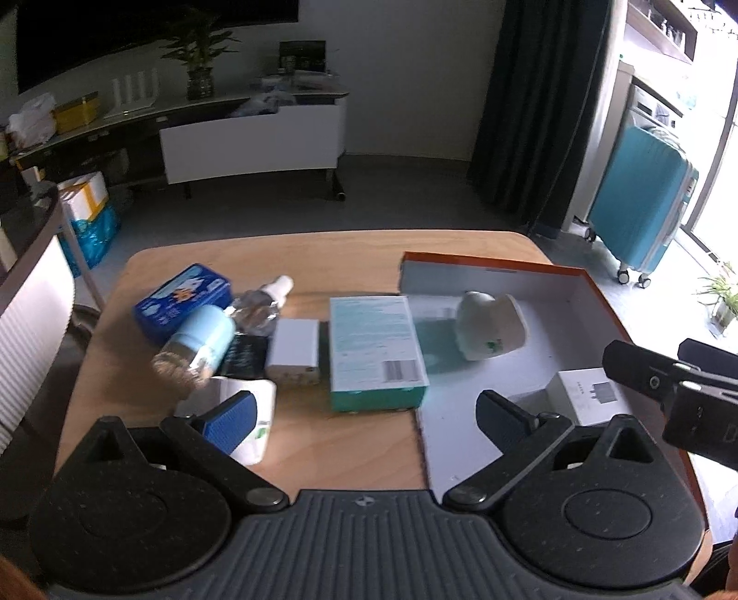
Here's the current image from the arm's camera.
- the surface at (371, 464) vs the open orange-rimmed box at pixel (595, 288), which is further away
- The open orange-rimmed box at pixel (595, 288).
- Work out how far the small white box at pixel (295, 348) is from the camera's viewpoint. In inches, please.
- Approx. 10 inches.
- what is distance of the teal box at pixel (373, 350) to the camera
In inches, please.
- Approx. 10 inches.
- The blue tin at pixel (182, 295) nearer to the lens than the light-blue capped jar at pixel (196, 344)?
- Nope.
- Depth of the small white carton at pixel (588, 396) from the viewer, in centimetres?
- Approx. 24 centimetres.
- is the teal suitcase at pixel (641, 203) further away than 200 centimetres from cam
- Nope.
